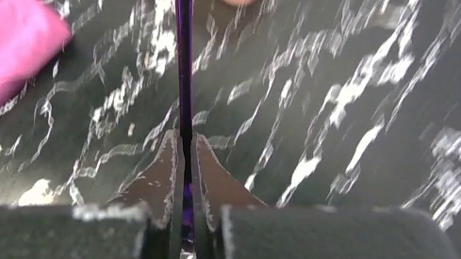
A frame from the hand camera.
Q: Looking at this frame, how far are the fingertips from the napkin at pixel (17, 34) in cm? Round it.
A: 29 centimetres
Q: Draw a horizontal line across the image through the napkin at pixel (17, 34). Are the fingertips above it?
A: no
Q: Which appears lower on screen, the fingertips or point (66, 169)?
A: point (66, 169)
